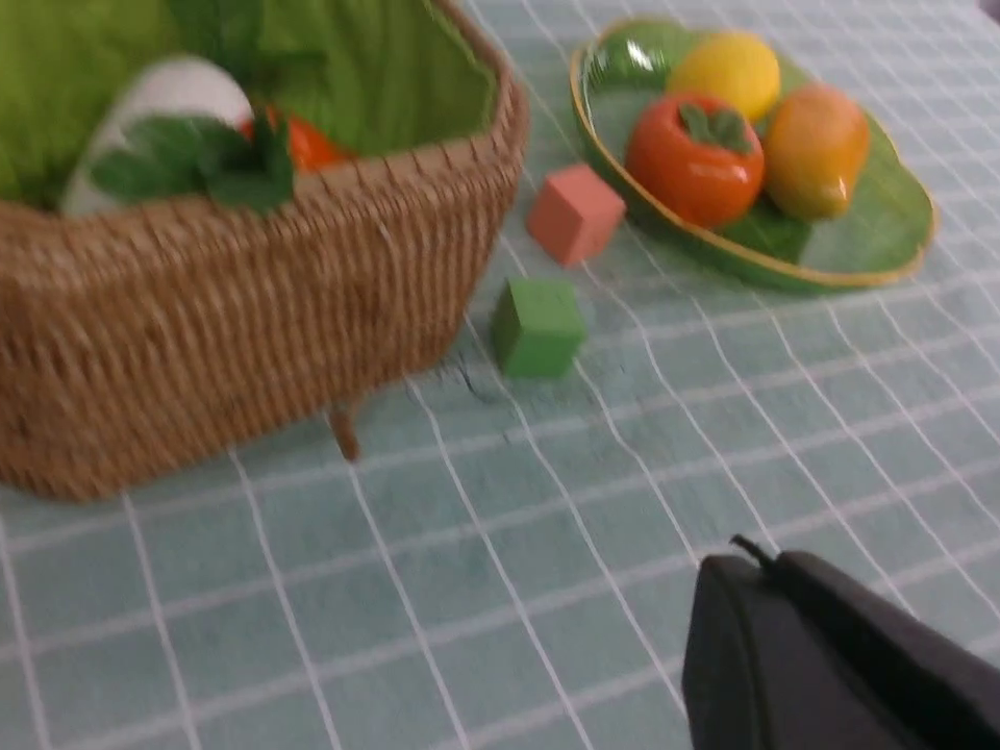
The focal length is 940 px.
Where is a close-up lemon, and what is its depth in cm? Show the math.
Pixel: (726, 71)
Edges: (687, 55), (779, 86)
Size in pixels = √((779 − 687)² + (86 − 55)²) = 97 px
Physical size ≈ 6.3 cm
Depth = focal length × physical size ÷ size in pixels = 940 × 6.3 ÷ 97 = 61.1 cm
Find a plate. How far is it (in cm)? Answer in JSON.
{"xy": [856, 251], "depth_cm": 60.7}
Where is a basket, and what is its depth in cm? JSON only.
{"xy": [110, 342], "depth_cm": 32.2}
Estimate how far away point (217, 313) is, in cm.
33.9
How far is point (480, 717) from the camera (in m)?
0.36
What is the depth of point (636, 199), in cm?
56.3
